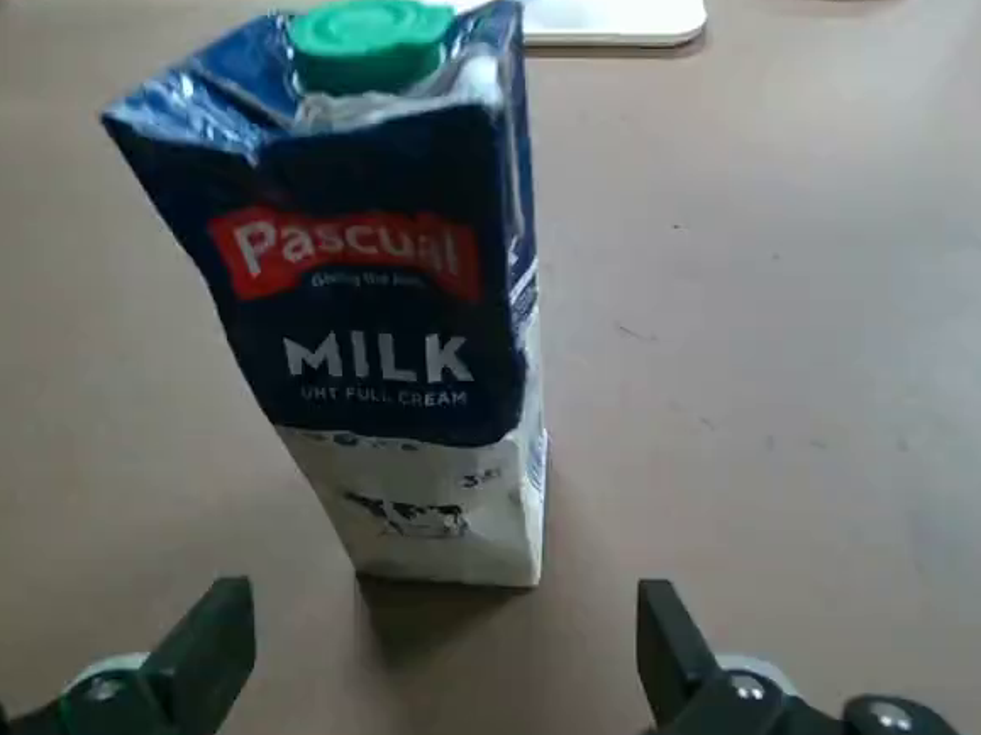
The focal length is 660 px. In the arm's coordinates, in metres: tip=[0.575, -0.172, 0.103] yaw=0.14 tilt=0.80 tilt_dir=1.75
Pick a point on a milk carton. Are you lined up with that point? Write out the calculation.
Milk carton: at (387, 287)
Going straight down, the gripper lands at: (475, 684)
Gap right in the picture ≈ -0.009 m
Gap up in the picture ≈ 0.041 m
Picture right, in the arm's axes = (cos(yaw), sin(yaw)) = (cos(0.14), sin(0.14)) = (0.990, 0.140)
Picture up, in the arm's axes = (-sin(yaw), cos(yaw)) = (-0.140, 0.990)
Move = gap right * picture right + gap up * picture up = -0.009 * (0.990, 0.140) + 0.041 * (-0.140, 0.990) = (-0.015, 0.039) m
New position = tip + move = (0.575, -0.172) + (-0.015, 0.039) = (0.560, -0.133) m
Length of the move = sqrt((-0.015)^2 + 0.039^2) = 0.042 m
Lined up (within 0.02 m)? 0.042 >= 0.02, so no
